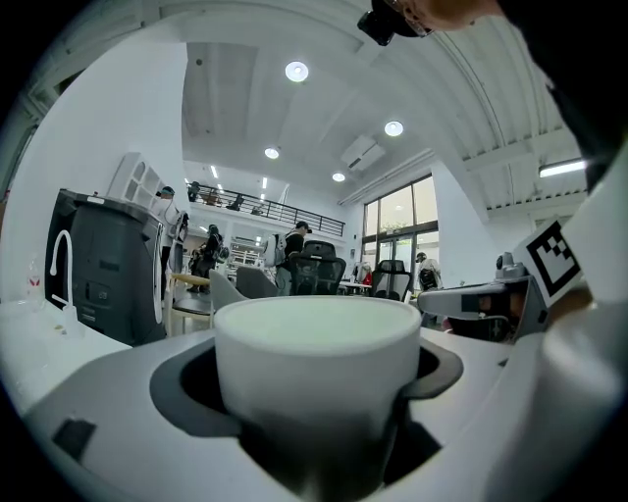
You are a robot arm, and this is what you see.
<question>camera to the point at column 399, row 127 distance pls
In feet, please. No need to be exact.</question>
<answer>10</answer>
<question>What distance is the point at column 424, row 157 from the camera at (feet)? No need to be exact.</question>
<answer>11</answer>
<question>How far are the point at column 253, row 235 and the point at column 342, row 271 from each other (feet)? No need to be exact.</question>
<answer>19</answer>
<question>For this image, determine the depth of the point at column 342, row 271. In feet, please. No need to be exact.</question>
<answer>4</answer>
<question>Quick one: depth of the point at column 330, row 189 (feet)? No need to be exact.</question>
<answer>22</answer>
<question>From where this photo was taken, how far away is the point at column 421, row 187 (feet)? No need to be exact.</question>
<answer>13</answer>
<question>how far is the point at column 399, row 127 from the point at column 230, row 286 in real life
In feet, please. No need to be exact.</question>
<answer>16</answer>
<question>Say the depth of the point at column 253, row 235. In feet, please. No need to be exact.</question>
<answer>20</answer>
